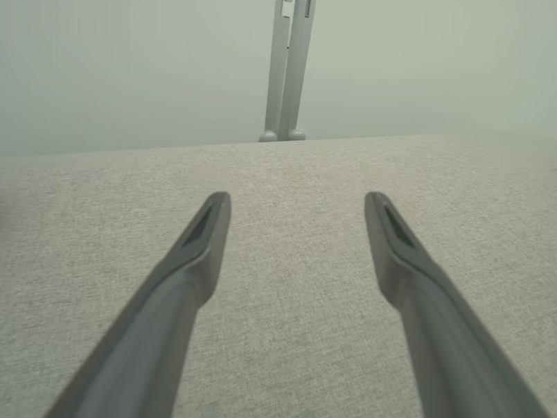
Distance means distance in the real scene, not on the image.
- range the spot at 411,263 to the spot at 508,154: 46.9 cm
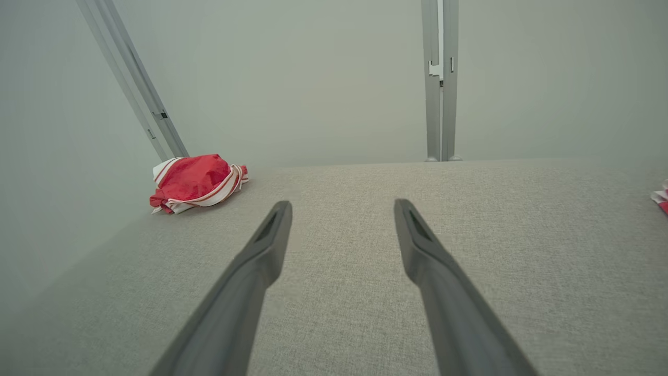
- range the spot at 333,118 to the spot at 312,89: 10.9 cm
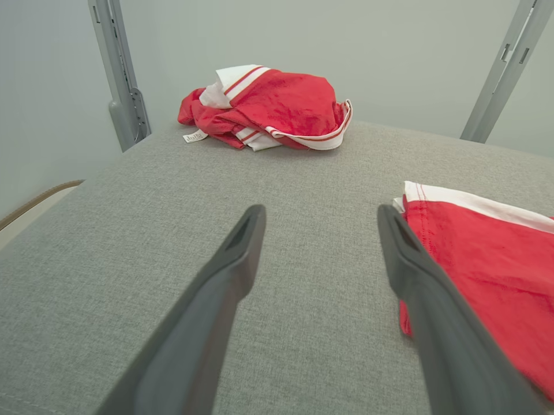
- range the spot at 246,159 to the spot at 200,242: 13.5 cm
